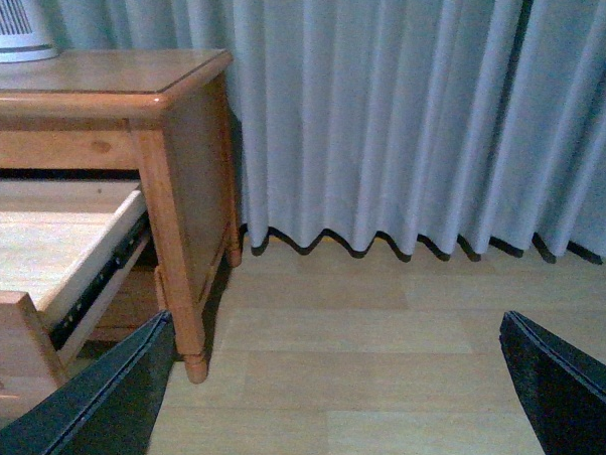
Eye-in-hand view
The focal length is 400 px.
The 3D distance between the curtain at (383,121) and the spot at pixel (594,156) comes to 47 cm.
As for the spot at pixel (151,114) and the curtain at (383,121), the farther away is the curtain at (383,121).
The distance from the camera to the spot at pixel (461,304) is 91 cm.
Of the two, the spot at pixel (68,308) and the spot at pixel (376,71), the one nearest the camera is the spot at pixel (68,308).
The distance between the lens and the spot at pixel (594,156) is 88 cm.
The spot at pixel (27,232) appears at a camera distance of 46 cm.
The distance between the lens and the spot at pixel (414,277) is 100 cm.
